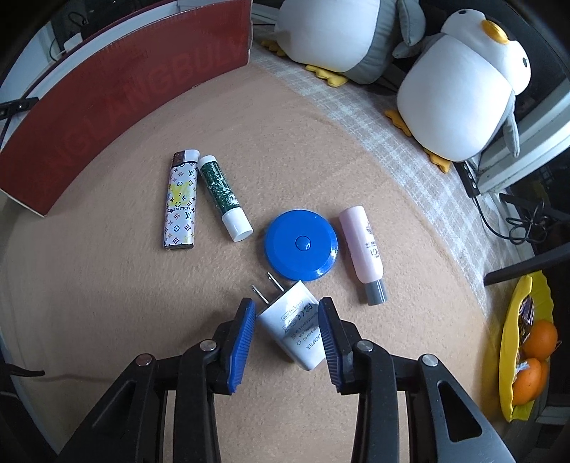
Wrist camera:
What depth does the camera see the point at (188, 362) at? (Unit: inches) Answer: 2.5 in
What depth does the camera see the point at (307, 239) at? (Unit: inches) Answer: 5.8 in
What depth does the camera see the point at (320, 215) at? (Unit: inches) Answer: 6.6 in
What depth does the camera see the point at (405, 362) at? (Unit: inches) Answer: 2.7 in
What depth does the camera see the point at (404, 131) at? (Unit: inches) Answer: 8.4 in
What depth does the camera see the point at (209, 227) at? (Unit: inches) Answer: 6.1 in
